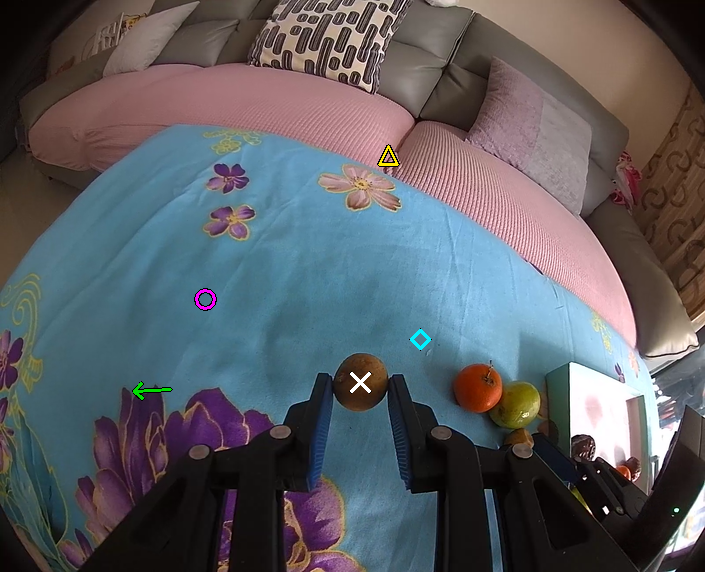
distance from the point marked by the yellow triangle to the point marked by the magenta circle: 403 mm
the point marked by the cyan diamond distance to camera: 197 mm
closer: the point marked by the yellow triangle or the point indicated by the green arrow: the point indicated by the green arrow
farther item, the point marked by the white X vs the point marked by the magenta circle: the point marked by the magenta circle
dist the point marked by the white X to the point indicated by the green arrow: 130 mm
